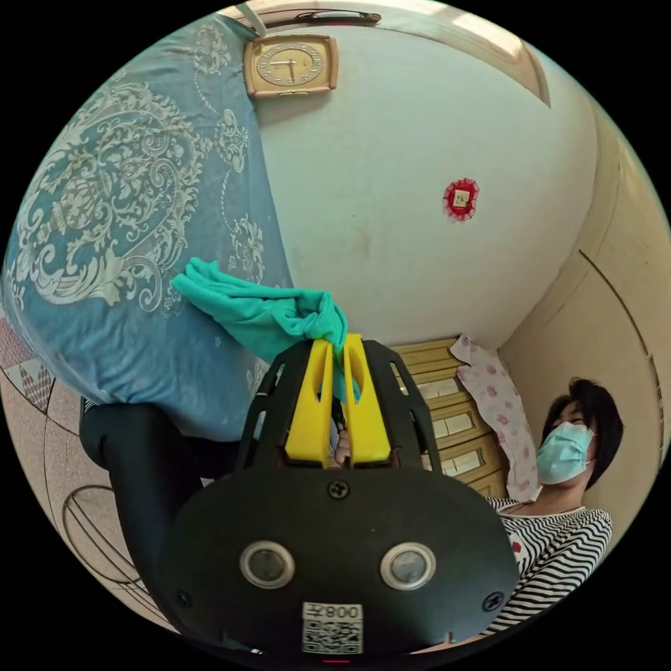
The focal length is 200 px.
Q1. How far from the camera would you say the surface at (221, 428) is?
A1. Seen from the camera, the surface at (221, 428) lies at a depth of 355 millimetres.

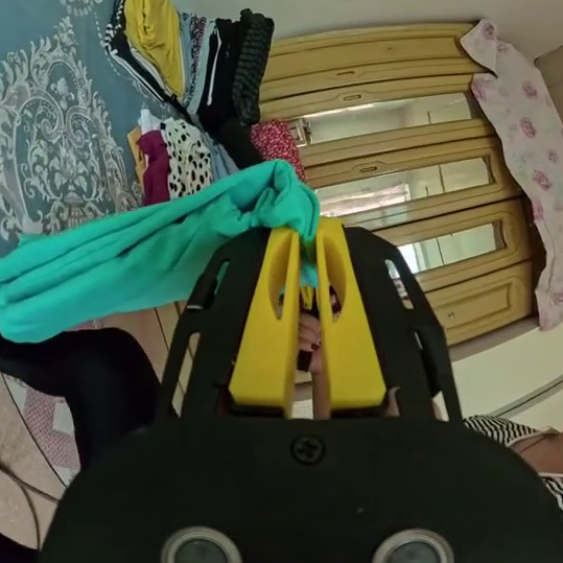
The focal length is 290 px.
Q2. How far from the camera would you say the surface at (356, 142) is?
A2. Seen from the camera, the surface at (356, 142) lies at a depth of 1283 millimetres.

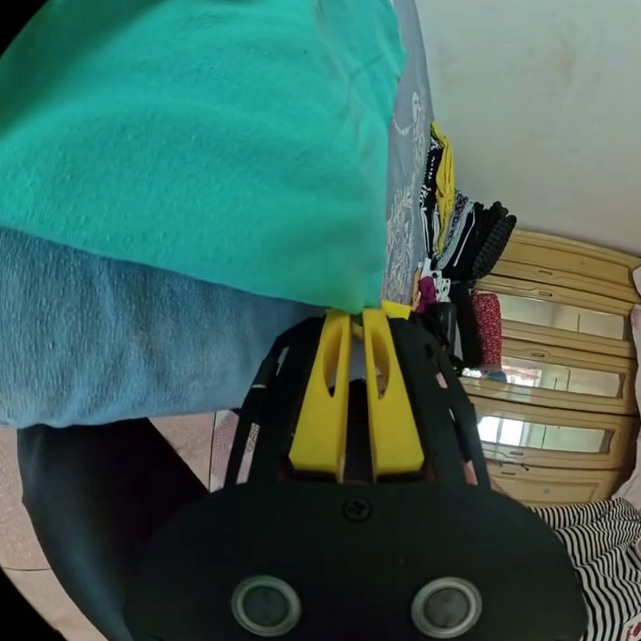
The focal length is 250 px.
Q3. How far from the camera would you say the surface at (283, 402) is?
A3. Seen from the camera, the surface at (283, 402) lies at a depth of 79 millimetres.

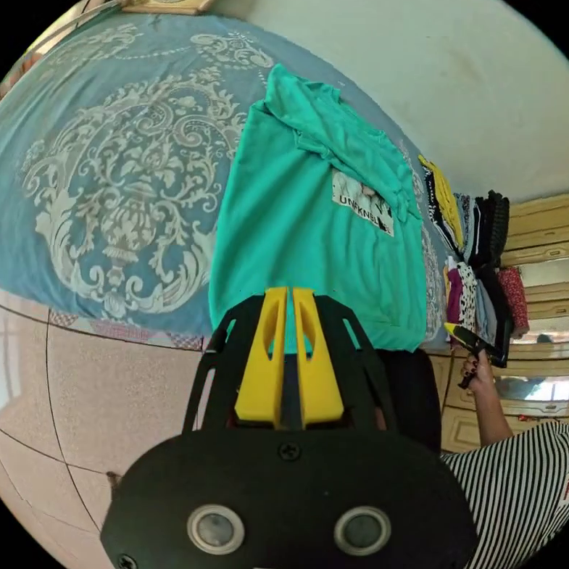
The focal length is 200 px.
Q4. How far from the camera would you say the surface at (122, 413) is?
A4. Seen from the camera, the surface at (122, 413) lies at a depth of 503 millimetres.

